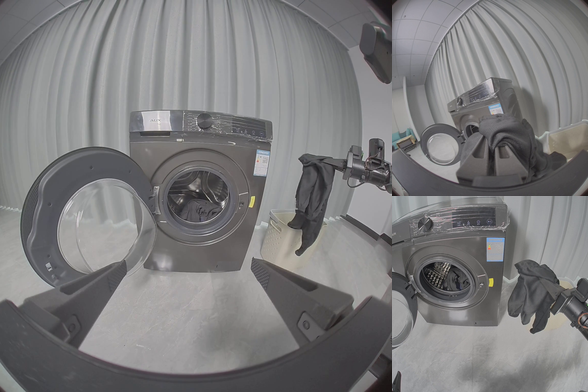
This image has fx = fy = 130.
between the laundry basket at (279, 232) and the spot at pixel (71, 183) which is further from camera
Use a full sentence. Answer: Of the laundry basket at (279, 232) and the spot at pixel (71, 183), the one sitting further away is the laundry basket at (279, 232).
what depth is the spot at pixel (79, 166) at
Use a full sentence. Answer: The camera sees the spot at pixel (79, 166) at a depth of 23.4 cm.
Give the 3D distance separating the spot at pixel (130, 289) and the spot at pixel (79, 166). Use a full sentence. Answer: Going straight from the spot at pixel (130, 289) to the spot at pixel (79, 166) covers 66.9 cm.
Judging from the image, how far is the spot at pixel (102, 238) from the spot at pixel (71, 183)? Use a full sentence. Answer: Taking depth into account, the spot at pixel (102, 238) and the spot at pixel (71, 183) are 18.8 cm apart.
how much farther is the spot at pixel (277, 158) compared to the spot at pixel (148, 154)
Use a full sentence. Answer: The distance from the camera to the spot at pixel (277, 158) minus the distance to the spot at pixel (148, 154) comes out to 61.7 cm.
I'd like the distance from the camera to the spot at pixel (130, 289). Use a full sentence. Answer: Judging by eye, the spot at pixel (130, 289) is 56.8 cm from the camera.
